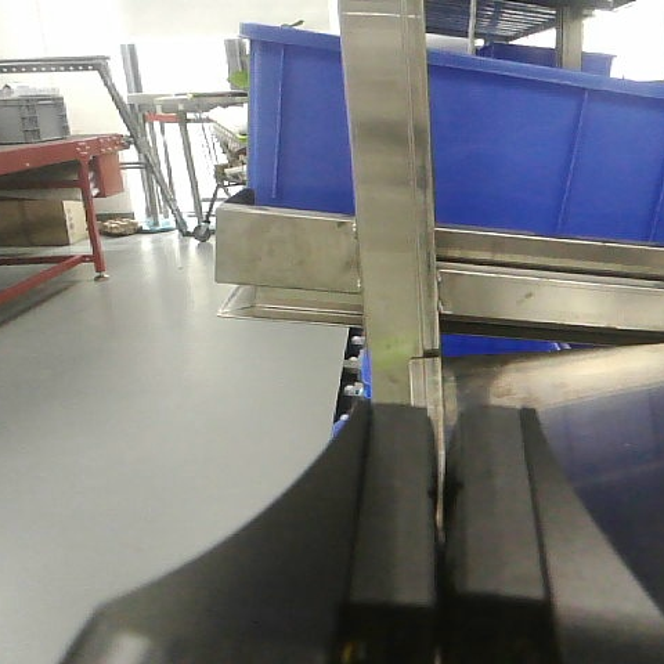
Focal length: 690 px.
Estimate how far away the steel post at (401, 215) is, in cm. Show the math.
Physical size ≈ 6.0 cm
Opposite edges: (356, 218), (433, 213)
Size in pixels = sqrt((433 - 356)^2 + (218 - 213)^2) = 77 px
Depth = focal length * physical size / size in pixels = 690 * 6.0 / 77 = 53.8 cm
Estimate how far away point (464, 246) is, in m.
0.592
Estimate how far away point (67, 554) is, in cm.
119.0
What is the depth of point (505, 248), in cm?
59.4
